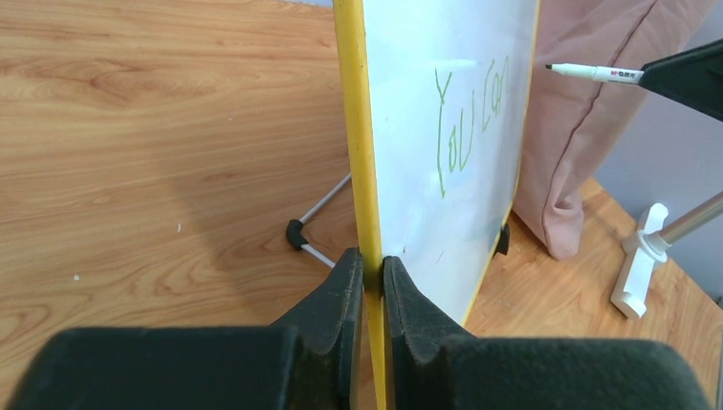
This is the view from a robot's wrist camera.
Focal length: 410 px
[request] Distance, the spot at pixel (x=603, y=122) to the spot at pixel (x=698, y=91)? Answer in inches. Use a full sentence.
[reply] From the spot at pixel (x=603, y=122) to the spot at pixel (x=698, y=91) it is 5.4 inches.
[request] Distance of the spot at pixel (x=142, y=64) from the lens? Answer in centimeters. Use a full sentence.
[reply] From the lens, the spot at pixel (x=142, y=64) is about 35.1 centimeters away.
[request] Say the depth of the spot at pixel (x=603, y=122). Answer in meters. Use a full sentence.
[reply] The depth of the spot at pixel (x=603, y=122) is 0.391 meters.
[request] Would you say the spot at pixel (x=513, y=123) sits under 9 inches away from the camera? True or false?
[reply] False.
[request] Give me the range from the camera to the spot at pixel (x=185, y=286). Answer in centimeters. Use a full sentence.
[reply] The range from the camera to the spot at pixel (x=185, y=286) is 25.1 centimeters.
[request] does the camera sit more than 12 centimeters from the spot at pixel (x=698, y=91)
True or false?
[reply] True.
